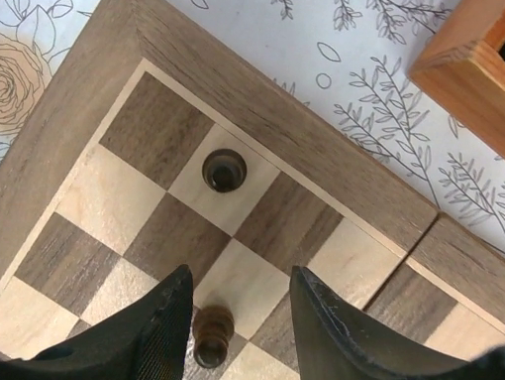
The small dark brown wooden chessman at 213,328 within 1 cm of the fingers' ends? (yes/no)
no
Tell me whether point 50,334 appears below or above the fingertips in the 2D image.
Point 50,334 appears below the fingertips in the 2D image.
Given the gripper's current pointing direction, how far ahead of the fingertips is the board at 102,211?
Around 2.3 cm forward.
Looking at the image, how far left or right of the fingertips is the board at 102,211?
Should be 5.2 cm left.
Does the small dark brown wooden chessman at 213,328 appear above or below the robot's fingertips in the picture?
The small dark brown wooden chessman at 213,328 appears below the robot's fingertips in the picture.
